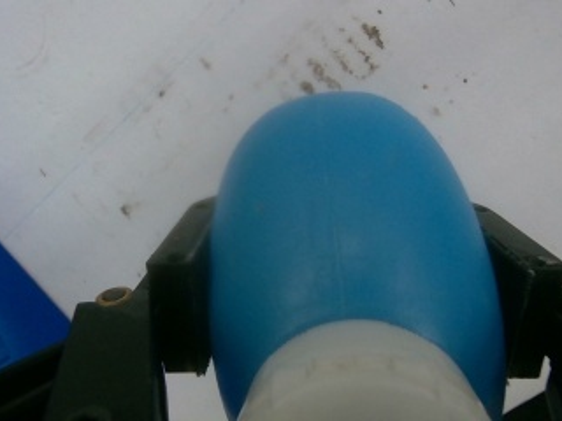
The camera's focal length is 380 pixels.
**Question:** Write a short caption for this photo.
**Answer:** A rounded plastic object is held between two dark gripper fingers above a dirty pale surface.

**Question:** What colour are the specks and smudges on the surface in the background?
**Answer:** The specks and smudges are brown.

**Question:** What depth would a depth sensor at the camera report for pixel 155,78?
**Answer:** 226 millimetres.

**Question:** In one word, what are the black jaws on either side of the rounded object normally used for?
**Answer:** Gripping

